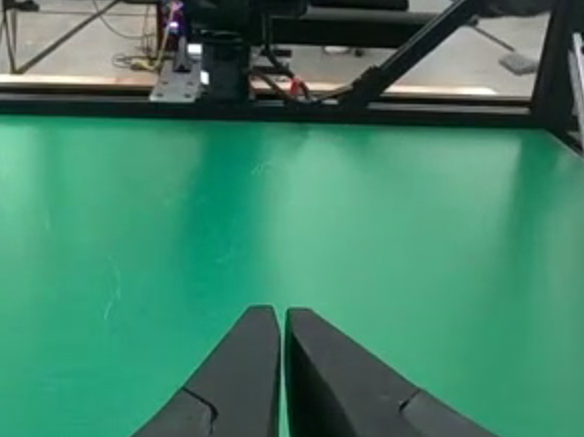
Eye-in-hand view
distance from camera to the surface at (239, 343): 0.089 metres.
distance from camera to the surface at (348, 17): 1.038 metres.
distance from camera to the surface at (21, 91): 0.722 metres.
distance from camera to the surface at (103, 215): 0.486 metres.
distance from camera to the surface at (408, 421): 0.068 metres.
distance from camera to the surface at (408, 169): 0.609 metres.
